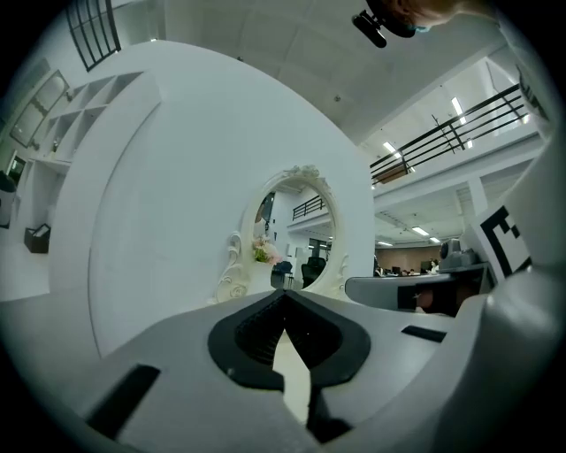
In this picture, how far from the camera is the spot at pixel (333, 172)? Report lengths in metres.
0.805 metres
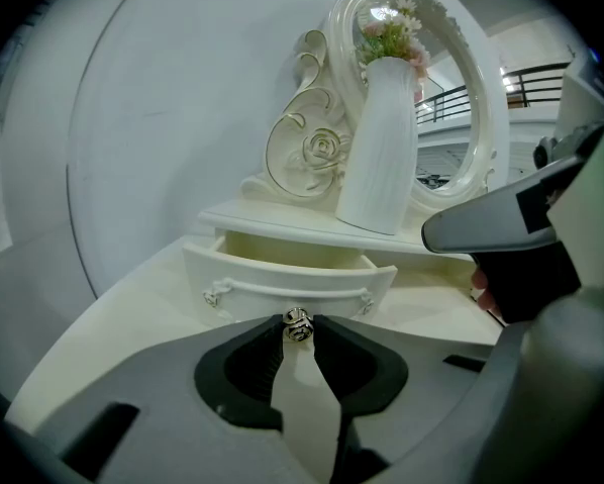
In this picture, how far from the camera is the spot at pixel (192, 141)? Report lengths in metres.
0.217 metres
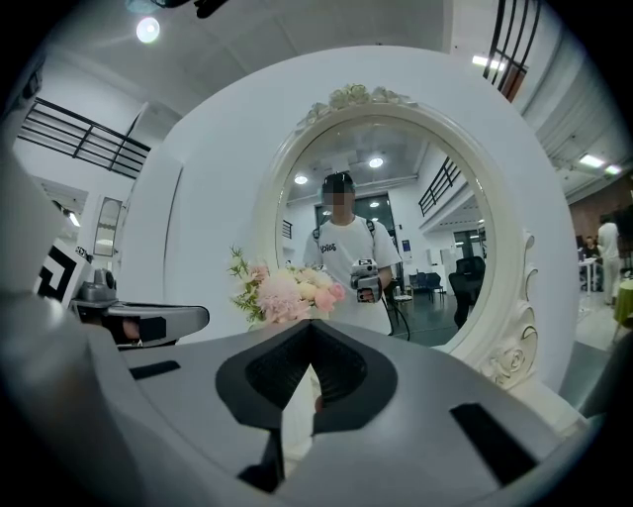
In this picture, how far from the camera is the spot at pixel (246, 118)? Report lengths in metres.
0.490 metres
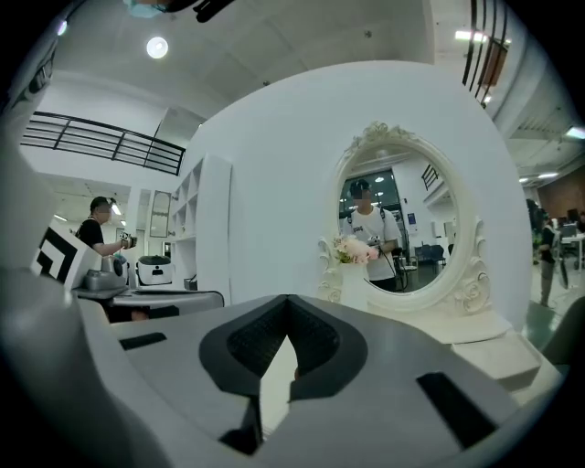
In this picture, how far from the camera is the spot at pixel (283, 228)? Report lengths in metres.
0.702 metres
